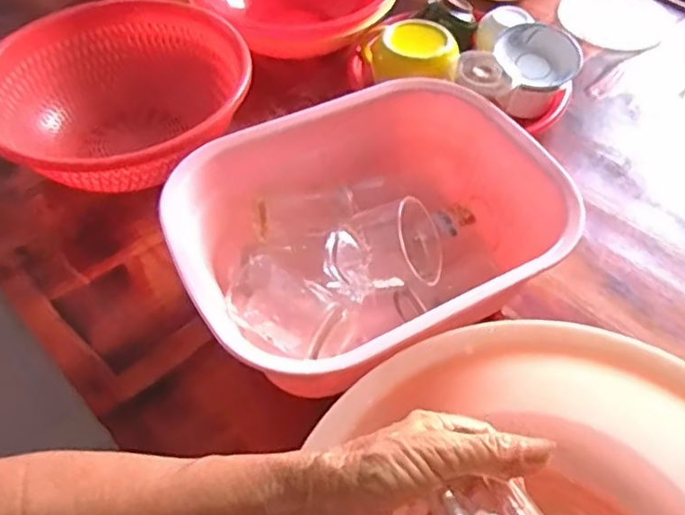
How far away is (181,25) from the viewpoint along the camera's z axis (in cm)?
71.6

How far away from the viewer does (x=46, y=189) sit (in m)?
0.653

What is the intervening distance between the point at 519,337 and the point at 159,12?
0.557 metres

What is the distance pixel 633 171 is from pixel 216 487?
0.560 metres

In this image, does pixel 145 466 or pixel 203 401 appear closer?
pixel 145 466

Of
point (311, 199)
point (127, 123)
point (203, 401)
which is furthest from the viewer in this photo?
point (127, 123)

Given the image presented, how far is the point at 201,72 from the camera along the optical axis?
2.350 feet

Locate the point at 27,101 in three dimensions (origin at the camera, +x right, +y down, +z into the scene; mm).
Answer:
(-331, -165, 665)

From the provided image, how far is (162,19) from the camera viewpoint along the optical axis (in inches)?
28.26

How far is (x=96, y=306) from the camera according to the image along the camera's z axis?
1.892ft

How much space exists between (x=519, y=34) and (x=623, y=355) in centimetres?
42.9

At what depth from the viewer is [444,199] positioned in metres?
0.583

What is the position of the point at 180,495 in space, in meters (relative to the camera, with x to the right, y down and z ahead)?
(-0.080, 0.118, 0.321)

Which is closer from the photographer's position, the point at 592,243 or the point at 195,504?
the point at 195,504

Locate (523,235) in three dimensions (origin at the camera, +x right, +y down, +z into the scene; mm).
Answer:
(160, -20, 545)

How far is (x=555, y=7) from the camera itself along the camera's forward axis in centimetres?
87.4

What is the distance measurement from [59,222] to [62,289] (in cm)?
8.8

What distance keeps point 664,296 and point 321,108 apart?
0.355 metres

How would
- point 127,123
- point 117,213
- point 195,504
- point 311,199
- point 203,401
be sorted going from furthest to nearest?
point 127,123 → point 117,213 → point 311,199 → point 203,401 → point 195,504

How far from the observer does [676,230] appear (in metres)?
0.611

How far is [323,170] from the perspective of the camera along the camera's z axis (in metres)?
0.581

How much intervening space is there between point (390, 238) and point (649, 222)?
296 millimetres

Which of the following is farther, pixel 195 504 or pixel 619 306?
pixel 619 306
